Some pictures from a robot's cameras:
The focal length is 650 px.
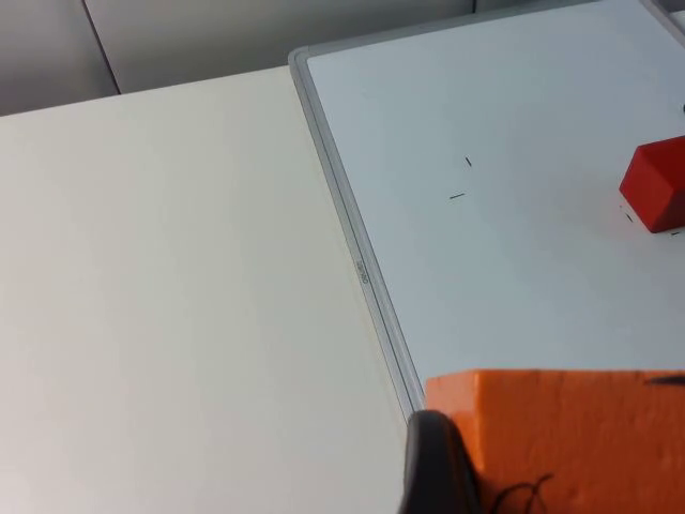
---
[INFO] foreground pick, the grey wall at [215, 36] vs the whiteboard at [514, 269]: The whiteboard.
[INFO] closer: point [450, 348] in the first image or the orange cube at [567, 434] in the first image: The orange cube at [567, 434] in the first image.
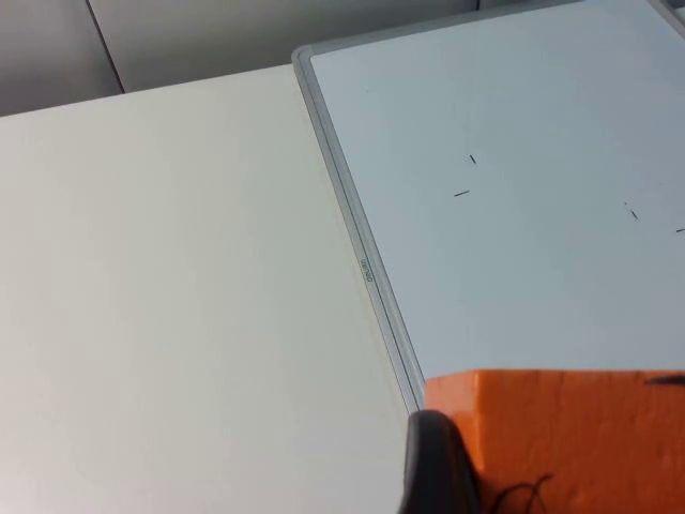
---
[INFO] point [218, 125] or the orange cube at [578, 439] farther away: Point [218, 125].
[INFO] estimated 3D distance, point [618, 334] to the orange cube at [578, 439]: 398 mm.
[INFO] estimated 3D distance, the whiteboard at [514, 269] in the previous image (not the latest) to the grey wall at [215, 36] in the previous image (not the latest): 407 mm.
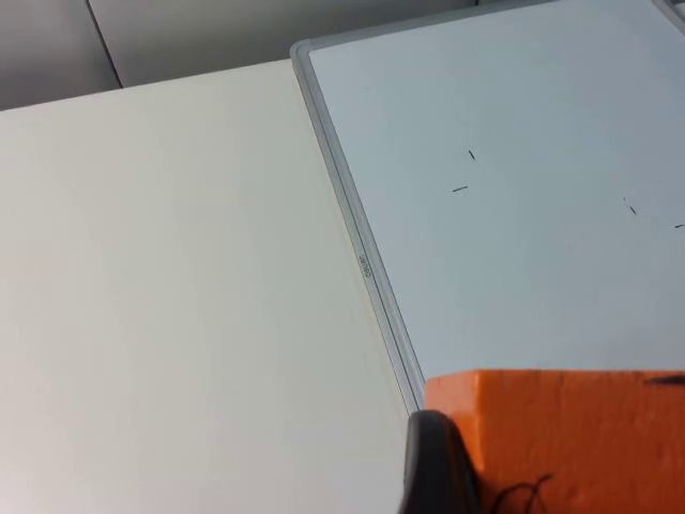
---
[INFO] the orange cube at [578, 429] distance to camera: 103 mm.
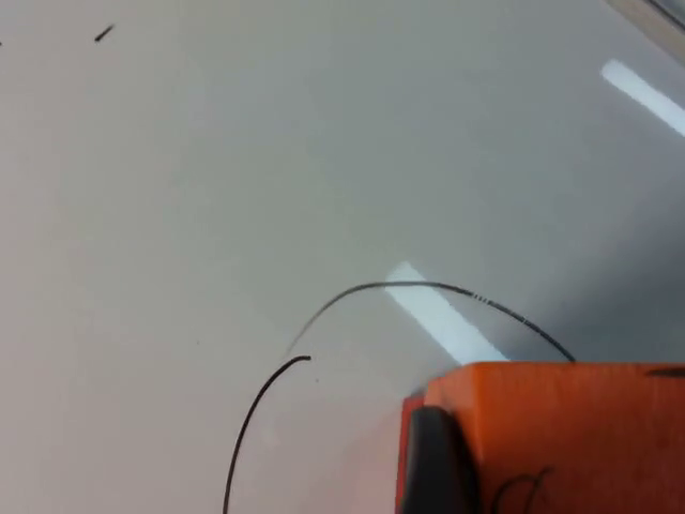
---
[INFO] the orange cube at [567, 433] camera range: 102 mm.
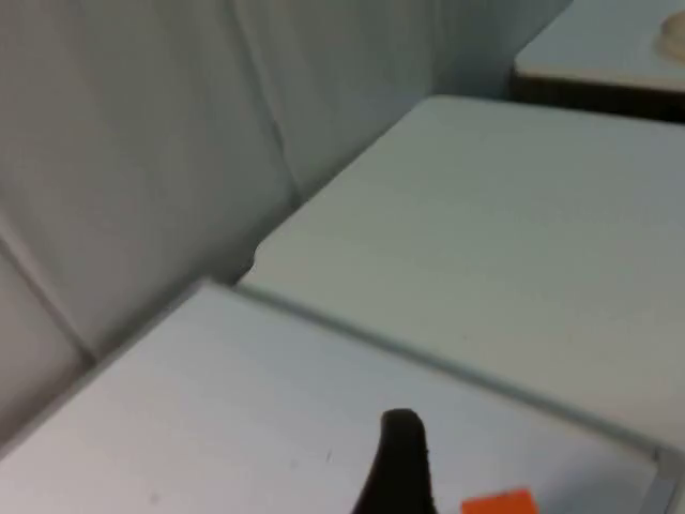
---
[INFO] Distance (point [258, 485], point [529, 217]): 475 mm.
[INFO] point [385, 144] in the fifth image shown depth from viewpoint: 1056 mm.
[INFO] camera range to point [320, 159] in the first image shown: 591 mm.
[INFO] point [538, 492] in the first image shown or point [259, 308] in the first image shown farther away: Point [259, 308] in the first image shown.
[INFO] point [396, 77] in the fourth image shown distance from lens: 229 mm.
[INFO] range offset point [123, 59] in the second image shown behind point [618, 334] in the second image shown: 230 mm.
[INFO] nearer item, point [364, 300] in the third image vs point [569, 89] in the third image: Point [364, 300] in the third image.
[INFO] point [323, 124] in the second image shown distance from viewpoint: 615 mm.
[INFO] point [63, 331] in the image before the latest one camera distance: 199 mm.
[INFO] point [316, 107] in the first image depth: 631 mm.
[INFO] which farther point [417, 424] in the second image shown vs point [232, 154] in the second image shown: Point [232, 154] in the second image shown.
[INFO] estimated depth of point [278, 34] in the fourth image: 229 mm.
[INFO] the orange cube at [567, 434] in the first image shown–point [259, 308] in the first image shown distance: 411 mm.
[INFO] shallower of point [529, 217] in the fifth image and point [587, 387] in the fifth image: Point [587, 387] in the fifth image.
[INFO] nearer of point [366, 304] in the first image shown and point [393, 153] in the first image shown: Point [366, 304] in the first image shown.
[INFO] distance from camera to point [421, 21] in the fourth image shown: 235 mm.
